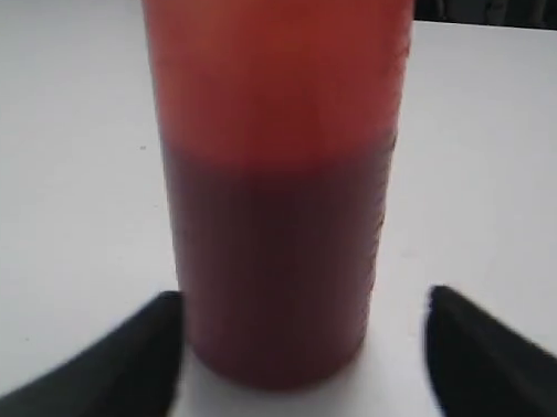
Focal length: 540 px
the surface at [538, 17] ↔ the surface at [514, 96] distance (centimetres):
149.2
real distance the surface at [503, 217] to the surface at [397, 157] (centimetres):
7.2
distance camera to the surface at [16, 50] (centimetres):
43.7
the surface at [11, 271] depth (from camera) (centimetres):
23.6
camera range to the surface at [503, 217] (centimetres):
26.8
